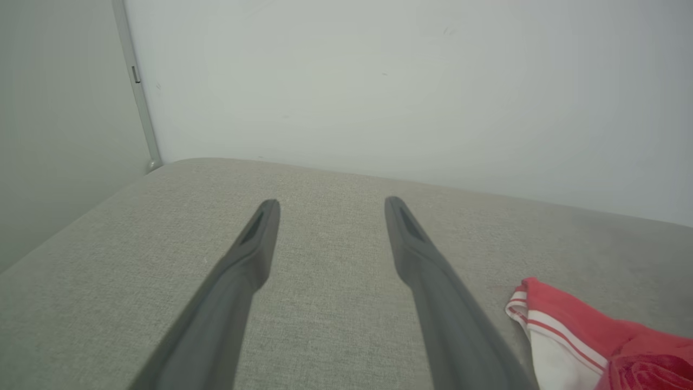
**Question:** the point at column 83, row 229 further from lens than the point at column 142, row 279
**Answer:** yes

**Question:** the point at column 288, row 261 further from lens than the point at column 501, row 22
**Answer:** no

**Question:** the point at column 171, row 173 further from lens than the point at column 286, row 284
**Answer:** yes

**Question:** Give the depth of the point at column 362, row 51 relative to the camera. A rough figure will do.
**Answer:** 546mm

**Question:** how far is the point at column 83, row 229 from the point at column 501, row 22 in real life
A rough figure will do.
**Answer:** 736mm

